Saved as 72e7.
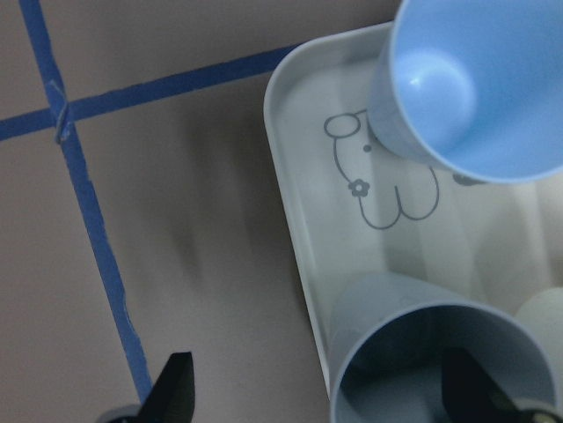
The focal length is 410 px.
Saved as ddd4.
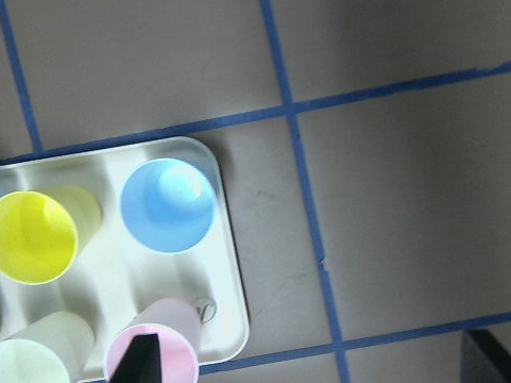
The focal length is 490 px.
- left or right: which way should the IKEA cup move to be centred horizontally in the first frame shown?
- Left.
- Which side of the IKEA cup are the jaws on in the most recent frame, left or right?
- Right.
